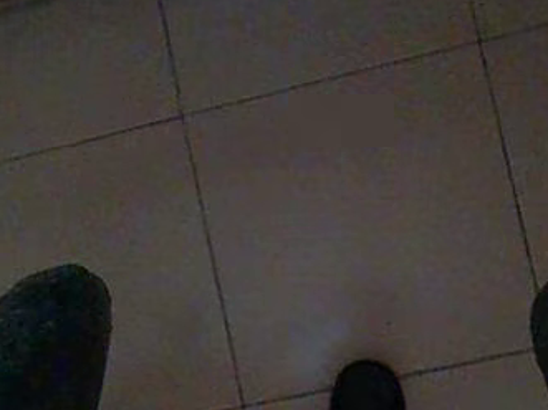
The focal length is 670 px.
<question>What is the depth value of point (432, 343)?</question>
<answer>~0.607 m</answer>
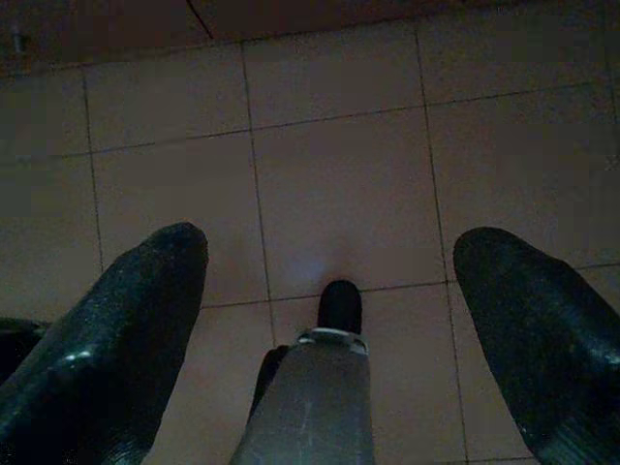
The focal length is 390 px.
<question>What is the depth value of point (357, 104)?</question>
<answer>~0.639 m</answer>
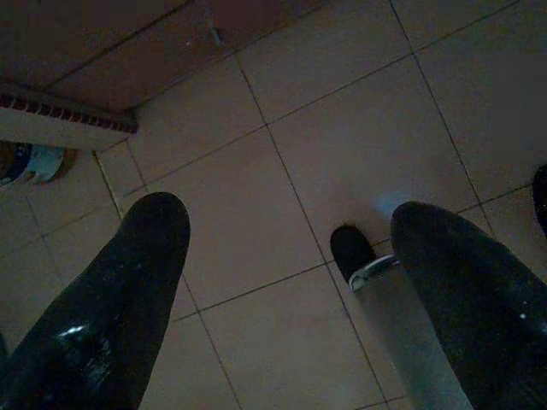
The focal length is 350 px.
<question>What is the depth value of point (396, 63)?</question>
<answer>~0.606 m</answer>
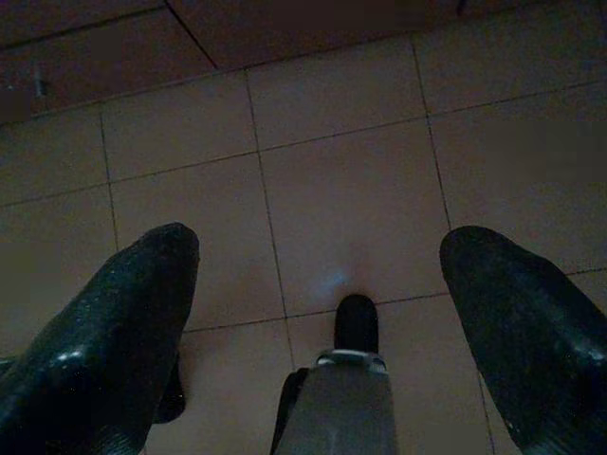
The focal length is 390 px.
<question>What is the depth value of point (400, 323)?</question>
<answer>~0.617 m</answer>
